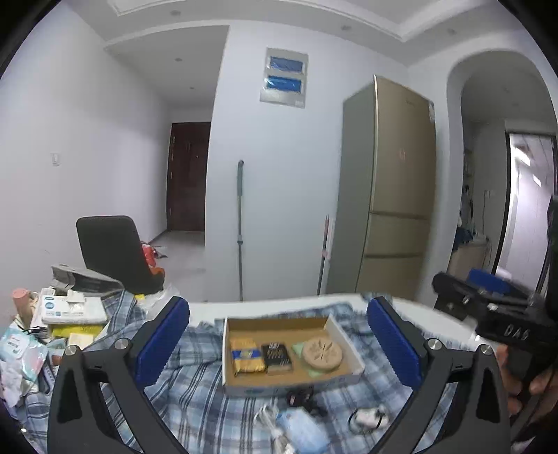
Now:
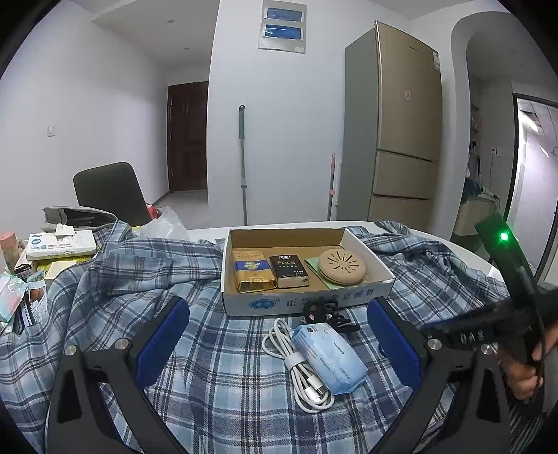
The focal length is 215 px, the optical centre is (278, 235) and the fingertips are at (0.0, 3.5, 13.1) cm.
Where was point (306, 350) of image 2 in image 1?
[285, 429]
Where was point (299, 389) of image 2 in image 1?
[279, 452]
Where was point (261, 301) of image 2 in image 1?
[253, 389]
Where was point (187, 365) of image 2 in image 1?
[199, 434]
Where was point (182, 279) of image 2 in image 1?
[188, 362]
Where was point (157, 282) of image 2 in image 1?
[168, 365]
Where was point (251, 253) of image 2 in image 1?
[246, 341]
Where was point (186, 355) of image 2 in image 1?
[198, 426]
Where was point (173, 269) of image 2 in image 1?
[180, 353]
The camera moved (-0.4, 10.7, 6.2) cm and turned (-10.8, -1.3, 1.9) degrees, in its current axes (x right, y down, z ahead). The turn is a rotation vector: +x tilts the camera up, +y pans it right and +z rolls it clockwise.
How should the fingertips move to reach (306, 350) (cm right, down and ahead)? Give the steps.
In image 1: (285, 429)
Lens distortion: too large to triangulate
Depth ≈ 17.6 cm
Right of the camera ≈ 2.5 cm
Down from the camera ≈ 10.6 cm
Offset = (right, down, depth) − fingertips = (2.5, 10.6, 17.6) − (0.0, 3.5, 13.1) = (2.5, 7.1, 4.5) cm
Would the fingertips close on that exact spot? no
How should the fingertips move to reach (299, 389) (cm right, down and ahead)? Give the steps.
In image 1: (279, 452)
Lens distortion: large, but it mostly cancels out here
Corrected for the turn = (279, 452) rotated by (10.8, 1.3, -1.9) degrees = (289, 382)
Parallax in x = 289 − 299 = -10 px
Pixels from centre = 289 − 278 = 11 px
Depth = (focal length × move right − pixels from centre × move ahead) / parallax = (215 × (-0.4) − 11 × 6.2) / (-10) = (-86 − 68.2) / (-10) = -154.2 / (-10) = 15.4 cm
Right of the camera ≈ 1.8 cm
Down from the camera ≈ 13.6 cm
Offset = (right, down, depth) − fingertips = (1.8, 13.6, 15.4) − (0.0, 3.5, 13.1) = (1.8, 10.1, 2.3) cm
Would the fingertips close on that exact spot? no
